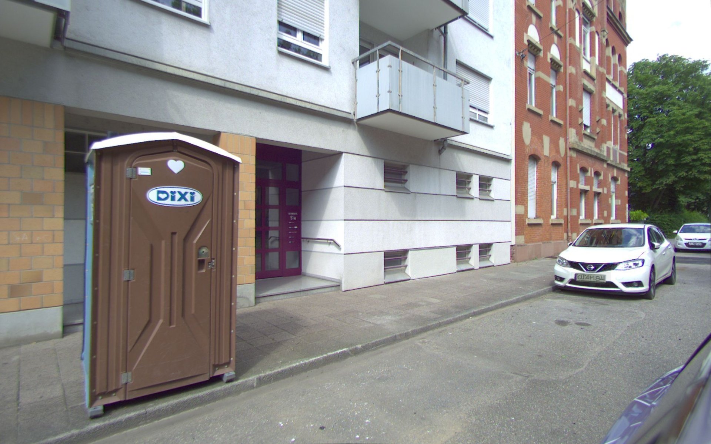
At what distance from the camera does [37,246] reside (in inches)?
174

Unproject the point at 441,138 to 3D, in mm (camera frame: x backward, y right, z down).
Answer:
(-9801, 2431, -2043)

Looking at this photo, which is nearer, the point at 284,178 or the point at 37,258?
the point at 37,258

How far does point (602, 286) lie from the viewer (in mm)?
7421

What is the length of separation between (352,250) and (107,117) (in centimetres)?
479

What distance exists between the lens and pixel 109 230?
9.38 ft

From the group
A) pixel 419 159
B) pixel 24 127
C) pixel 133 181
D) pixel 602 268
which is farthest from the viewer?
pixel 419 159

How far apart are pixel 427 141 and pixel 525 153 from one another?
5.74 m

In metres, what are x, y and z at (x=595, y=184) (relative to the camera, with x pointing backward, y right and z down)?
(-18.03, 12.00, -1.58)

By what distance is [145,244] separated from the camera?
9.81 feet

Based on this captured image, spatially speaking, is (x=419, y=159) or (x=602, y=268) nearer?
(x=602, y=268)

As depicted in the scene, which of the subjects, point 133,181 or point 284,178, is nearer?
point 133,181

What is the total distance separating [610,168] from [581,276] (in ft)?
53.4

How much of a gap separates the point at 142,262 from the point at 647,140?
41671mm

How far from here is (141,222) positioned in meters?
3.01

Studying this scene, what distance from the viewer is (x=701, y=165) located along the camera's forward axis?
31.4 meters

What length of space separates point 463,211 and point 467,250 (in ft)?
3.78

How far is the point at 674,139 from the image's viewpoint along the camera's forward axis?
31.7 meters

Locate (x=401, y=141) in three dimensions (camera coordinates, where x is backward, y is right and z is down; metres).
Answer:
(-8.83, 1.21, -1.77)

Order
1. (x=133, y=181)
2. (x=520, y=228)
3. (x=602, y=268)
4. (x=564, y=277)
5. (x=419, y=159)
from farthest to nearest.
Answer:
(x=520, y=228) → (x=419, y=159) → (x=564, y=277) → (x=602, y=268) → (x=133, y=181)

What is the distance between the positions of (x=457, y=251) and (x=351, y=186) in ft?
14.0

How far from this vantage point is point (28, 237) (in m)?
4.38

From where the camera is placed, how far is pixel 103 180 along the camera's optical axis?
2.82m
